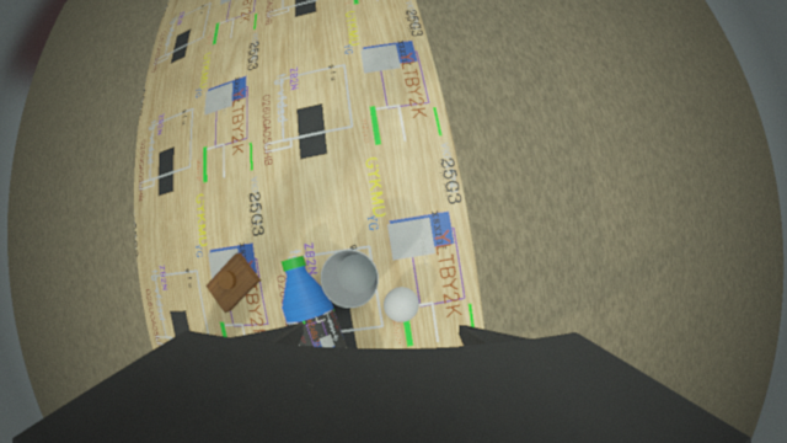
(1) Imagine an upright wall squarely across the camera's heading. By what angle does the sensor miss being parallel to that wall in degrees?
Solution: 85
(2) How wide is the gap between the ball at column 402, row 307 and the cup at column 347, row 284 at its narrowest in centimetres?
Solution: 1.7
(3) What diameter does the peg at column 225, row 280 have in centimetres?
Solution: 2.5
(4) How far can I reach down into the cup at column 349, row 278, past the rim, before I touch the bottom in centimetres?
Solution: 5.8
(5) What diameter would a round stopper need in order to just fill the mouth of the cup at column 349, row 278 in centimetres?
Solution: 6.1
